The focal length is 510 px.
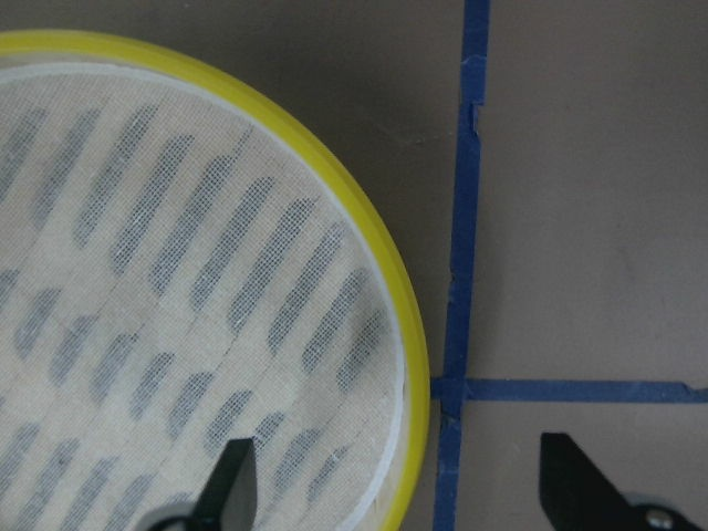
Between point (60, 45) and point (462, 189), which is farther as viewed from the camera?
point (462, 189)

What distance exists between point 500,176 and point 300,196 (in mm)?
83

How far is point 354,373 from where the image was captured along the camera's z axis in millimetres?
191

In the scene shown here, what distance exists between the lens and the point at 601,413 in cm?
22.6

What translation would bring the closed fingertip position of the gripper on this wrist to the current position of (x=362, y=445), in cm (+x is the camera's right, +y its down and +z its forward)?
(-1.0, 1.0, 3.4)

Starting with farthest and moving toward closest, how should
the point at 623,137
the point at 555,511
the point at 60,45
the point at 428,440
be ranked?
the point at 428,440 → the point at 623,137 → the point at 60,45 → the point at 555,511

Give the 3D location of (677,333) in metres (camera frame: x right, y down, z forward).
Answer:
(0.138, 0.029, 0.220)

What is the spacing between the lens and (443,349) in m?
0.22

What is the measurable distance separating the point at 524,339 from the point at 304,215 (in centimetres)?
10.9

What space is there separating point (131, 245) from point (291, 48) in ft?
0.31

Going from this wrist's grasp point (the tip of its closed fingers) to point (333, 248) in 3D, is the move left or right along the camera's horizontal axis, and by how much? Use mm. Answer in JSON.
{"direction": "left", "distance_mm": 20}

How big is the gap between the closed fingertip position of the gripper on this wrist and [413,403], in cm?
2.4

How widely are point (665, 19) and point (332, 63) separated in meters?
0.13

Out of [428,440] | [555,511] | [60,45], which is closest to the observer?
[555,511]

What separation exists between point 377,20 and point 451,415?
6.49 inches

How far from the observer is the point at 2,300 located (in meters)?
0.19

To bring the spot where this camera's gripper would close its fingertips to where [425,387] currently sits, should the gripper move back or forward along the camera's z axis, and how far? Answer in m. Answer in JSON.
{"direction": "forward", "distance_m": 0.021}

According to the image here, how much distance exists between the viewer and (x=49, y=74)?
0.17 meters

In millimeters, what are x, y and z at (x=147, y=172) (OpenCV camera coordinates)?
(-73, -33, 180)

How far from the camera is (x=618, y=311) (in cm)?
21.8

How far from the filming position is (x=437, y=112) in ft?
0.66

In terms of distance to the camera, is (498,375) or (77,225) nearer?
(77,225)

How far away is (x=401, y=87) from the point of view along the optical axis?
7.86 inches

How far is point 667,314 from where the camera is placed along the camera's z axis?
0.716 ft

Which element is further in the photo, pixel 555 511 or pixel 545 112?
pixel 545 112

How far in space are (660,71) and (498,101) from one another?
65mm

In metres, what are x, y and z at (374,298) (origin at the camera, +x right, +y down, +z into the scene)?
(0.006, 0.012, 0.184)
